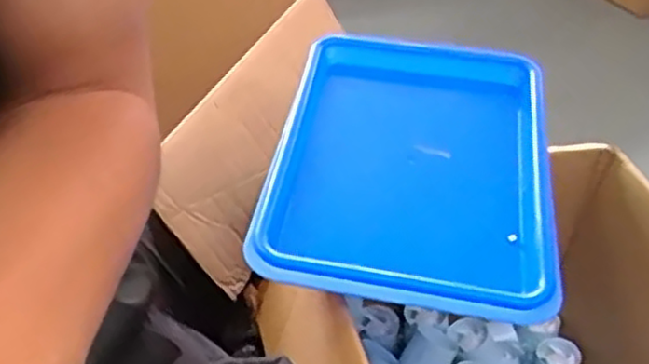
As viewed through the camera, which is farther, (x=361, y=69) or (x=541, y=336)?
(x=541, y=336)

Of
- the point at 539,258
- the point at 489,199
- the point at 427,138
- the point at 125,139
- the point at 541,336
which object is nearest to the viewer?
the point at 125,139

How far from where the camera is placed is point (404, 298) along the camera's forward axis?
0.602m

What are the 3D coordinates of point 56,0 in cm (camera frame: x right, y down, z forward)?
(-9.4, -6.4, 25.2)

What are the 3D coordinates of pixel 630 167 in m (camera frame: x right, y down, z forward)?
(0.320, -0.016, 0.770)

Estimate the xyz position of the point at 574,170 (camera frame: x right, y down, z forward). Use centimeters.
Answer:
(28.6, -1.3, 84.2)

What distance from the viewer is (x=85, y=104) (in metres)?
0.285

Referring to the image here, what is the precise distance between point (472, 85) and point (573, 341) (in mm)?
353

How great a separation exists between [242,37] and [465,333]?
0.573 meters

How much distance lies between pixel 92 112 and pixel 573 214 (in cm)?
69.7

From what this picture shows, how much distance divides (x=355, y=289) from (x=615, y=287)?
0.382m

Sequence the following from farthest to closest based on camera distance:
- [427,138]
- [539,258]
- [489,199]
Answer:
1. [427,138]
2. [489,199]
3. [539,258]

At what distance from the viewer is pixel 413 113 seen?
31.87 inches

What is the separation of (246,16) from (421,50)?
39.1 cm

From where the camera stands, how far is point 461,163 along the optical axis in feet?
2.450

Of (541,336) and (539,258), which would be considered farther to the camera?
(541,336)

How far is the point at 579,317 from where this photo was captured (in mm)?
897

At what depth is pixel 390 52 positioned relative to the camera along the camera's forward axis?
83.8 centimetres

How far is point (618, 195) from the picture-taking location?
788 mm

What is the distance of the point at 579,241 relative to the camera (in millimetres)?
866

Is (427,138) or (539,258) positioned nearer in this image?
(539,258)

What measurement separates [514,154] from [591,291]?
0.807 ft

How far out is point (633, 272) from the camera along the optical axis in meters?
0.794
